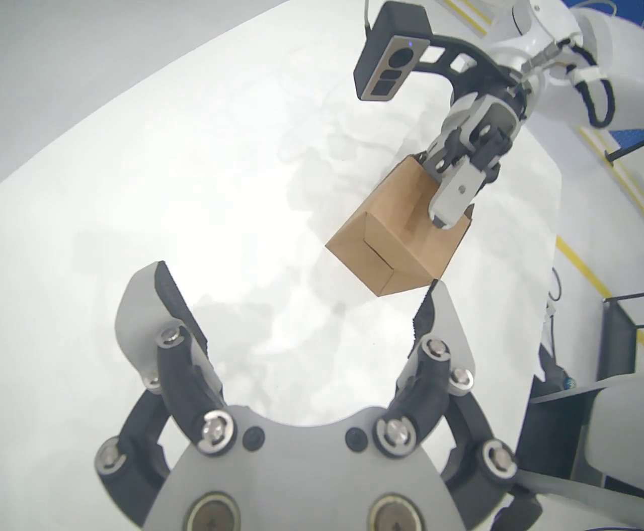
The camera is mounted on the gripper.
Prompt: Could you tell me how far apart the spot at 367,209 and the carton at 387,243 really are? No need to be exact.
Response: 3 cm

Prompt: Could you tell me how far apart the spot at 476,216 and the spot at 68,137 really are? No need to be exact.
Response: 48 cm

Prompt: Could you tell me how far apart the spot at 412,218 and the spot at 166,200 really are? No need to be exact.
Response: 21 cm

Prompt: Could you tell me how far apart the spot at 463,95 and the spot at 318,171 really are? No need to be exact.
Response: 15 cm

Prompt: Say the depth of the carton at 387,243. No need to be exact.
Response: 19 cm

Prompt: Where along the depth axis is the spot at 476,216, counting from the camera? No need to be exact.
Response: 34 cm

